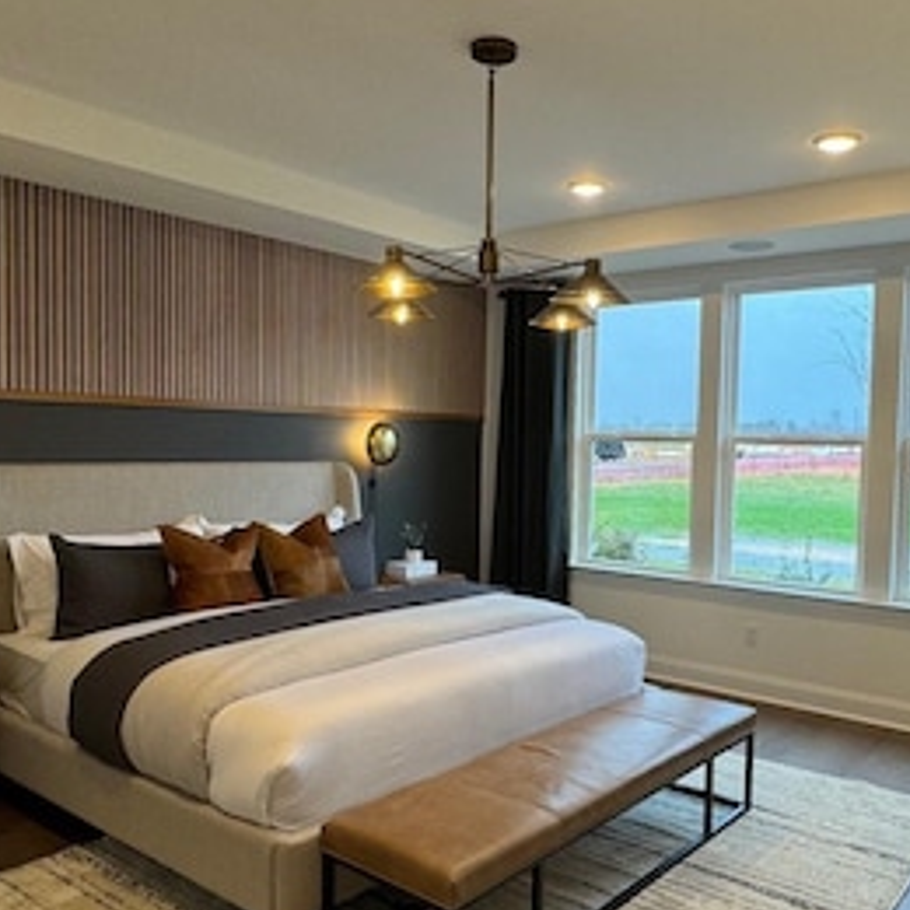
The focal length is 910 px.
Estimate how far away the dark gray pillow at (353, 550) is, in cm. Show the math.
Edge pixels: (351, 521), (360, 590)
True size ≈ 34.7 cm
Apparent size = √((360 - 351)² + (590 - 521)²) = 70 px
Depth = focal length · true size / apparent size = 910 · 34.7 / 70 = 451.1 cm
